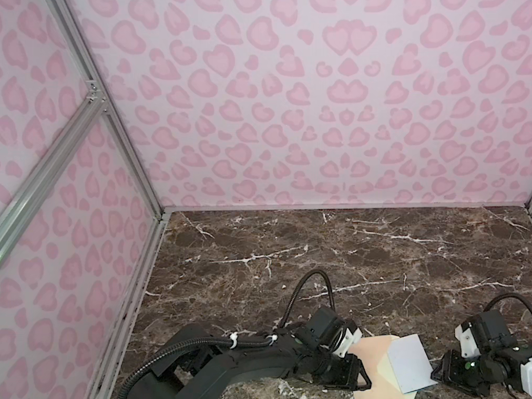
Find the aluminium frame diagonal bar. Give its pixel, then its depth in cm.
(45, 169), 75.6 cm
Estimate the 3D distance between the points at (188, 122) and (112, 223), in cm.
33.5
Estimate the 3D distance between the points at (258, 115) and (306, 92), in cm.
14.2
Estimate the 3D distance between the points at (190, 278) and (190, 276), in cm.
0.7
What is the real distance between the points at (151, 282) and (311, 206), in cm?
51.6
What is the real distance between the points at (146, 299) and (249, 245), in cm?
30.7
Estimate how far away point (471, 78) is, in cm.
96.4
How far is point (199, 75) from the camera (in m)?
0.949
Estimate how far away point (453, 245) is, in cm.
113.7
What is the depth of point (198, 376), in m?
0.474
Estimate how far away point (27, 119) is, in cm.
75.6
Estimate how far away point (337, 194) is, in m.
1.237
